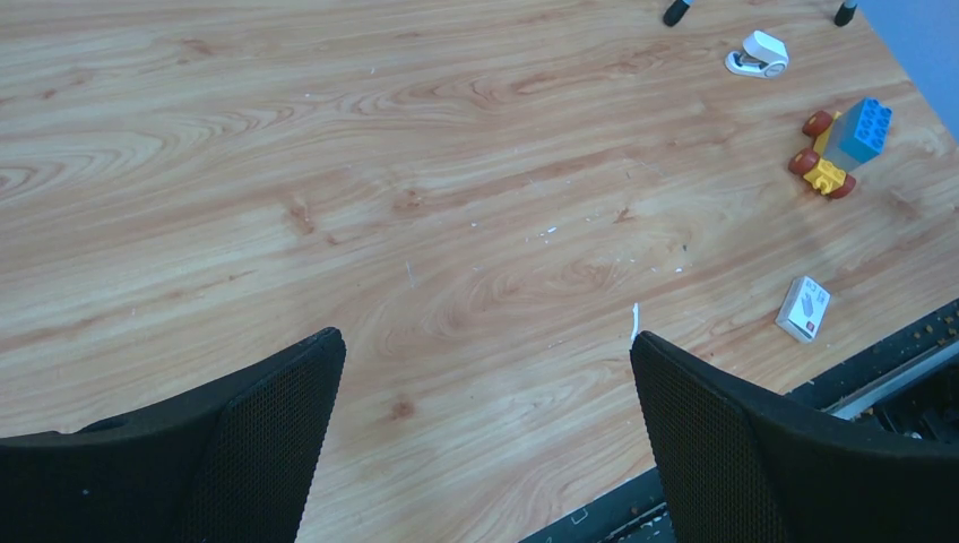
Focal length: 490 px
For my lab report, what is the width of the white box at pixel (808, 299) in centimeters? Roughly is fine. about 4 centimetres
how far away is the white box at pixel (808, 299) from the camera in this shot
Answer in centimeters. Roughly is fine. about 45 centimetres
